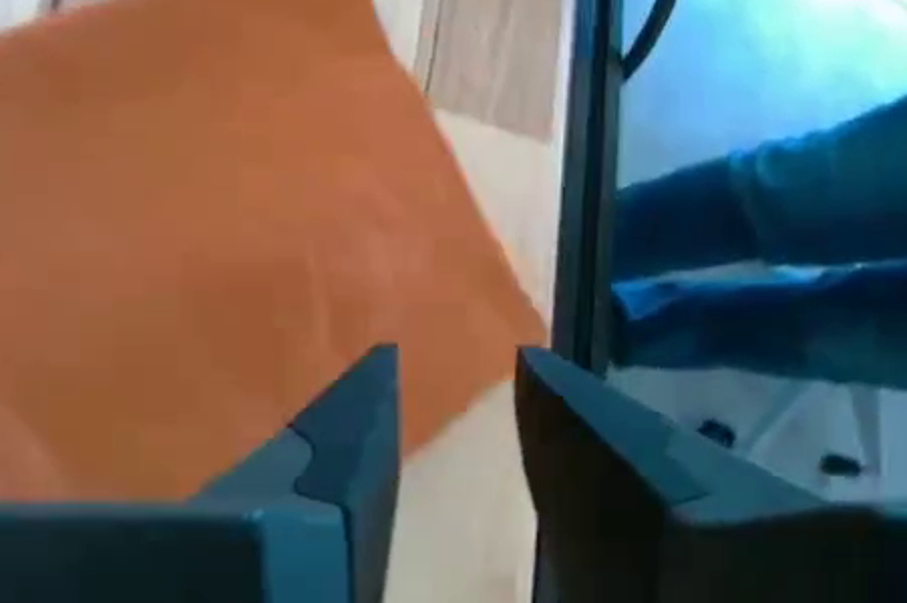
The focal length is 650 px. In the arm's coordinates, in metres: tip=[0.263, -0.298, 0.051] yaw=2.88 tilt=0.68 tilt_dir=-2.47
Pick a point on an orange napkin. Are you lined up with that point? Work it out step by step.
Orange napkin: pixel (109, 220)
Spot straight below the gripper: (352, 380)
Error right in the image: about -0.057 m
Error up in the image: about 0.034 m
Image right, in the arm's axes = (cos(yaw), sin(yaw)) = (cos(2.88), sin(2.88)) = (-0.966, 0.259)
Image up, in the arm's axes = (-sin(yaw), cos(yaw)) = (-0.259, -0.966)
Move = error right * image right + error up * image up = -0.057 * (-0.966, 0.259) + 0.034 * (-0.259, -0.966) = (0.046, -0.048) m
Goal = tip + move = (0.263, -0.298) + (0.046, -0.048) = (0.309, -0.346) m
Distance to move = sqrt(0.046^2 + (-0.048)^2) = 0.066 m
Lined up (within 0.02 m)? 0.066 >= 0.02, so no
